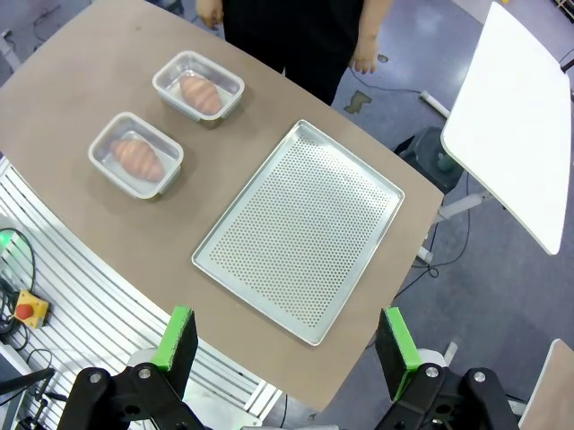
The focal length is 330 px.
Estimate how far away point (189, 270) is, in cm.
61.7
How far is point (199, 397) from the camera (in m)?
0.656
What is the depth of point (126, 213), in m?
0.618
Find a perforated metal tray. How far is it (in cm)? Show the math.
Location: (300, 228)
Opposite edges: (243, 188), (362, 273)
Span in pixels = √((362 − 243)² + (273 − 188)²) = 146 px
Actual span ≈ 30.9 cm
Distance from the camera = focal length × actual span / span in pixels = 330 × 30.9 / 146 = 69.8 cm
